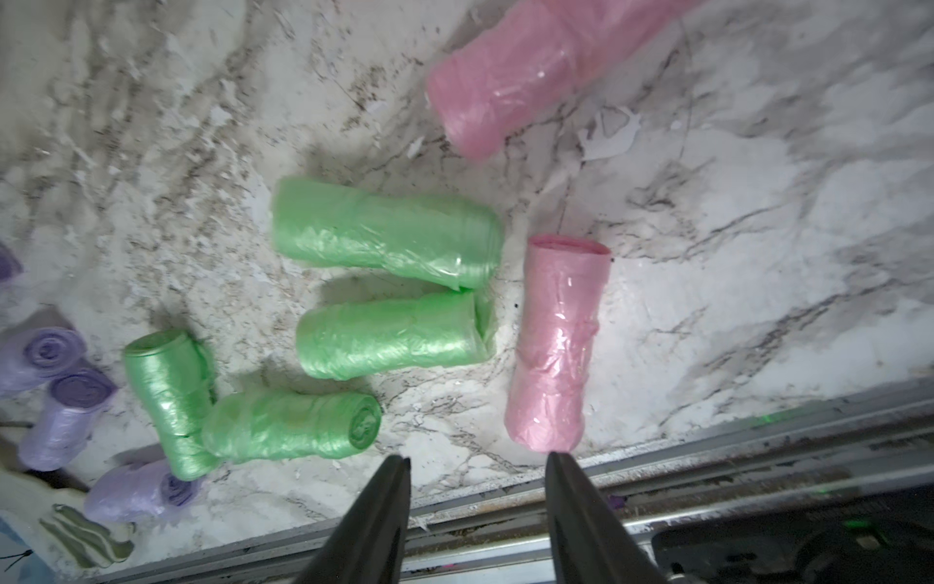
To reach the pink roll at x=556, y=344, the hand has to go right.
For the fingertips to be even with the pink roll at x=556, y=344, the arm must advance 0.058 m.
